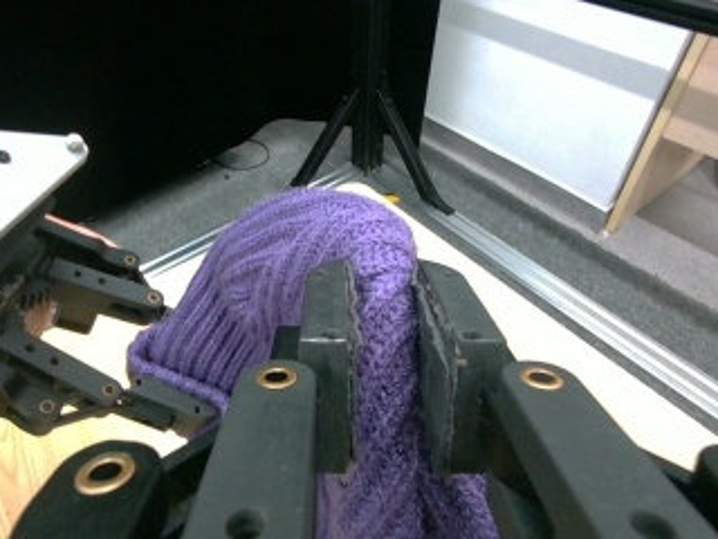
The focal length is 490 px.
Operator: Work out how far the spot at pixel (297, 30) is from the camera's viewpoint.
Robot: 1.54m
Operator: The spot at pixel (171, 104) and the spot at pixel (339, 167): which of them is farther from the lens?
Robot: the spot at pixel (339, 167)
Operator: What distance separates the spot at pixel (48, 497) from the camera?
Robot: 0.05m
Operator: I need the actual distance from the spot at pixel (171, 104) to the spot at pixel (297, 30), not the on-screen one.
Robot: 0.47m
